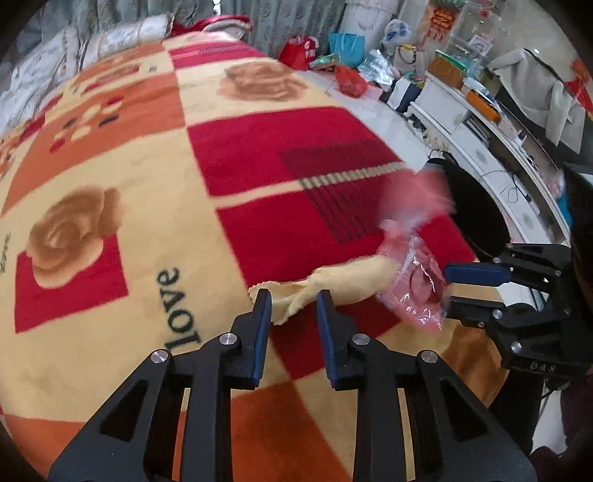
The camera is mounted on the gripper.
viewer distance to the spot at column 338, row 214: 18.6 cm
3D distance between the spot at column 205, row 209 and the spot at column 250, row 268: 6.0 cm
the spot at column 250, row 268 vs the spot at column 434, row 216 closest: the spot at column 250, row 268
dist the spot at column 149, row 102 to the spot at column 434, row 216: 40.8 cm
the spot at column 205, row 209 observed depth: 16.5 cm
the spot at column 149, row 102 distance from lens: 24.0 cm
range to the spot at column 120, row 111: 22.4 cm
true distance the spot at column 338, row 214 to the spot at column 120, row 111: 34.4 cm
